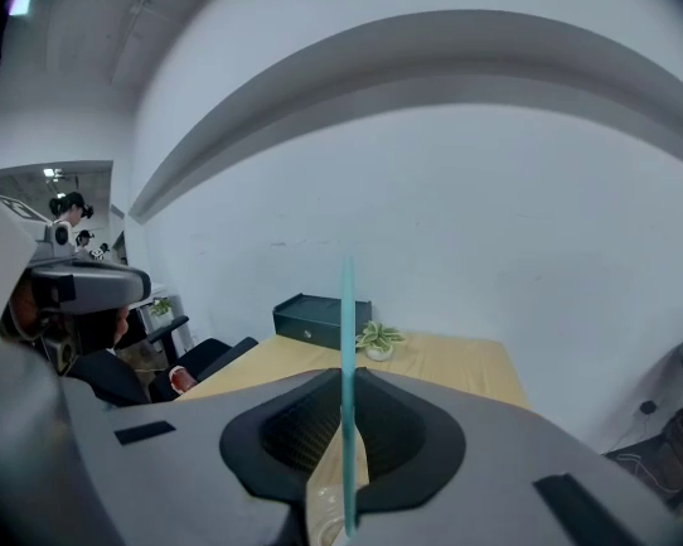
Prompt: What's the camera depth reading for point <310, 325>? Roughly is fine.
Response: 18 inches

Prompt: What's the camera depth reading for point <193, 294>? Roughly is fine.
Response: 40 inches

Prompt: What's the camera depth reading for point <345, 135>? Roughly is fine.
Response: 18 inches

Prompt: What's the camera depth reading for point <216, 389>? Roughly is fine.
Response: 12 inches

